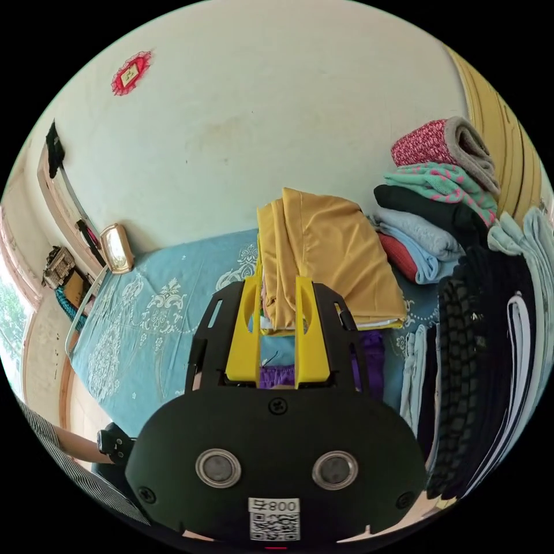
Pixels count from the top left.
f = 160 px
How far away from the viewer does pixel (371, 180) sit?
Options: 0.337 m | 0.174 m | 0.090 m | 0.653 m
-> 0.653 m
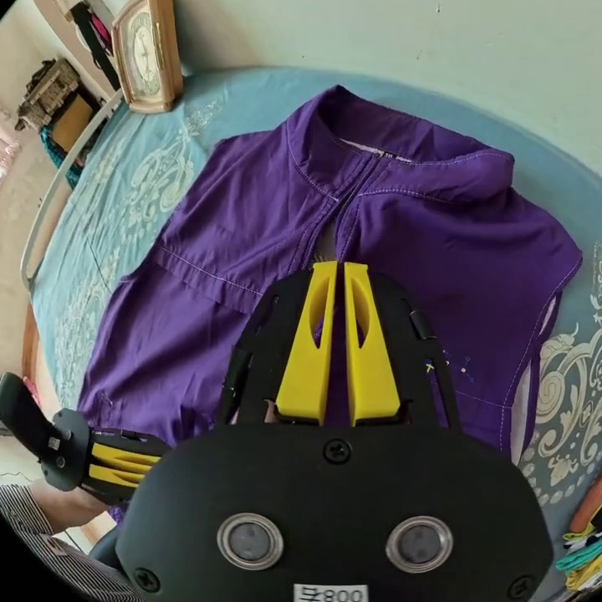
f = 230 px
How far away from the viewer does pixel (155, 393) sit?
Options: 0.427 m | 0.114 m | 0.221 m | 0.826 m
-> 0.221 m
